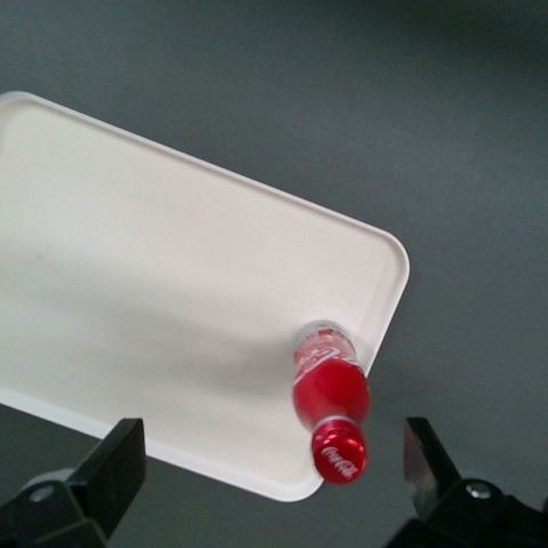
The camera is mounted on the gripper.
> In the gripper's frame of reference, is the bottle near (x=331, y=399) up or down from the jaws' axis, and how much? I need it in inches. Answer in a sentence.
The up/down offset of the bottle near (x=331, y=399) from the tool axis, in the gripper's own frame, is 1.3 in down.
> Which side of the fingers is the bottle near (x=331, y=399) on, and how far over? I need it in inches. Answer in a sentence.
Taken left-right from the claw, the bottle near (x=331, y=399) is located 1.1 in to the right.
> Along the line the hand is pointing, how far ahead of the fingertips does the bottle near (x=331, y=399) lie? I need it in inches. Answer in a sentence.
Ignoring sideways offset, the bottle near (x=331, y=399) is ahead of the fingertips along the tool axis by 3.9 in.
